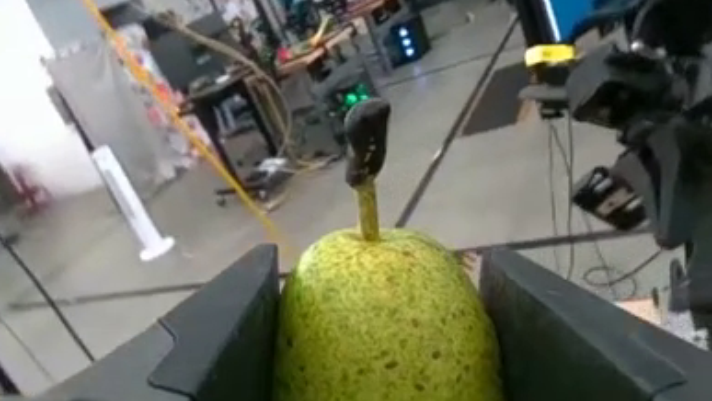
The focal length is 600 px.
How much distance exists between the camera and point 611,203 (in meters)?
0.472

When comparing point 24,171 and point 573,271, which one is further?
point 24,171

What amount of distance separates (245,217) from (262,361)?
4.670 meters

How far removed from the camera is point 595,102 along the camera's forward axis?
0.440 metres

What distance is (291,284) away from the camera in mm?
94

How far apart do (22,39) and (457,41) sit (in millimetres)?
4064

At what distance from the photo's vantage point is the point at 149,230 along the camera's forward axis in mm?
4739

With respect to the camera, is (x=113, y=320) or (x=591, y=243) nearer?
(x=591, y=243)

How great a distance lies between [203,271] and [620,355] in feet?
13.734

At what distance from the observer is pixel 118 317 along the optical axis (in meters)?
3.873

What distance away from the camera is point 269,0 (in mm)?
5347

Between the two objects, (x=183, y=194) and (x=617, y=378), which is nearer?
(x=617, y=378)

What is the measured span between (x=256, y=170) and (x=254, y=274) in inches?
202.94

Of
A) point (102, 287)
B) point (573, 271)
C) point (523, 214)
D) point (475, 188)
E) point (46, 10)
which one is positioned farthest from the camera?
point (46, 10)

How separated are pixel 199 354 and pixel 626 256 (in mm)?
2769

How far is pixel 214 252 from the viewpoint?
4.270 meters

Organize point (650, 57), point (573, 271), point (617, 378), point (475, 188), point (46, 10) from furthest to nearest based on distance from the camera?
point (46, 10) → point (475, 188) → point (573, 271) → point (650, 57) → point (617, 378)

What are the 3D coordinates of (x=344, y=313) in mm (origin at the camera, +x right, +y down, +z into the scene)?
(-2, 16, 85)

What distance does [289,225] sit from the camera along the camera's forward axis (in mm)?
4266

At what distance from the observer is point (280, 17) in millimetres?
5368

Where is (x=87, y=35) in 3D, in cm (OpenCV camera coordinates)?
(-240.5, -147.4, 516.6)

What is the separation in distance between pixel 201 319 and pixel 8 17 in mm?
5879

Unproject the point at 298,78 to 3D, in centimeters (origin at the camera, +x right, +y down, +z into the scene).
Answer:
(-50.1, -106.8, 513.9)
